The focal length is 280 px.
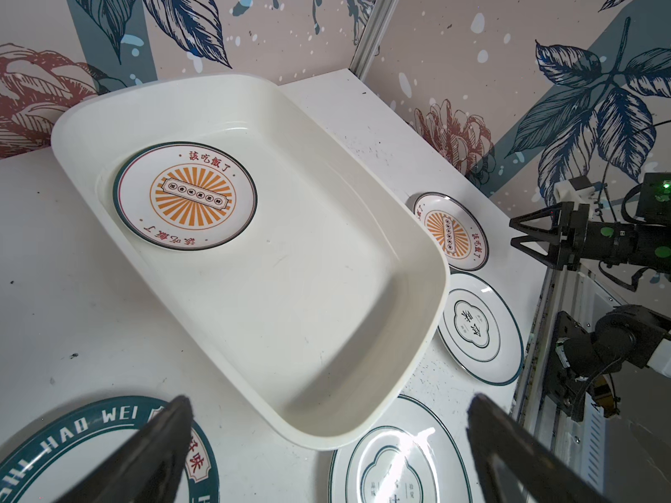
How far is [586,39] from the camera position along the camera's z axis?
1.728 feet

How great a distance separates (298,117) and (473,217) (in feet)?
1.386

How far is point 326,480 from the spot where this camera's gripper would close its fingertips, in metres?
0.283

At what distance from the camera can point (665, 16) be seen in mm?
462

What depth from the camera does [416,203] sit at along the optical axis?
59.5cm

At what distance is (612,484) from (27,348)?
0.776m

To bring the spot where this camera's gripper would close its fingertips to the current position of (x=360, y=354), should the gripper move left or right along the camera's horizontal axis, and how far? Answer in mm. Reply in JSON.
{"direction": "right", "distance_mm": 36}

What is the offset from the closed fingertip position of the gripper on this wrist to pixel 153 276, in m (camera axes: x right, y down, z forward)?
(-0.164, -0.027, 0.161)

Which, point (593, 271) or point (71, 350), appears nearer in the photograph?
point (71, 350)

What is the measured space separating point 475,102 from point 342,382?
2.236 feet

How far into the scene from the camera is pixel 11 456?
0.736 ft

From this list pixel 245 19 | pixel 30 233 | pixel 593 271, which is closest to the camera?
pixel 30 233

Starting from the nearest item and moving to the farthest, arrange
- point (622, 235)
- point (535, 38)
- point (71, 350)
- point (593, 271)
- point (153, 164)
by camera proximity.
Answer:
point (71, 350), point (153, 164), point (622, 235), point (535, 38), point (593, 271)

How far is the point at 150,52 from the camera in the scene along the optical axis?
0.404 metres

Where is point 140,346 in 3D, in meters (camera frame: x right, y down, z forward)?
(-0.212, 0.096, 0.304)

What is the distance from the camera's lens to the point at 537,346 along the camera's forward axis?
53.5 cm

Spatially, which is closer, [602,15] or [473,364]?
[473,364]

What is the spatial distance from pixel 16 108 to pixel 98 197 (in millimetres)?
139

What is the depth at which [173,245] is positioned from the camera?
350mm

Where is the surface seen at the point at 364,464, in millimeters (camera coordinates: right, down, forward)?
(32, 228, 331)

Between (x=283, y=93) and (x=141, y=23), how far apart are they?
0.204 meters

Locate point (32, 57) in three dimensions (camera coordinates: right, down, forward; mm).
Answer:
(-351, -210, 315)

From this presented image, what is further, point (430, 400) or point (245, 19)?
point (245, 19)

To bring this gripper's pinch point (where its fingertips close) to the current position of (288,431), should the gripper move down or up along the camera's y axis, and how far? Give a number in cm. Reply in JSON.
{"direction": "down", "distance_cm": 9.1}

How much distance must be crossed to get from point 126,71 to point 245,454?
1.626ft

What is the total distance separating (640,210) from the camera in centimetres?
40.8

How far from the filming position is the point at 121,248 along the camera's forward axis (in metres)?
0.256
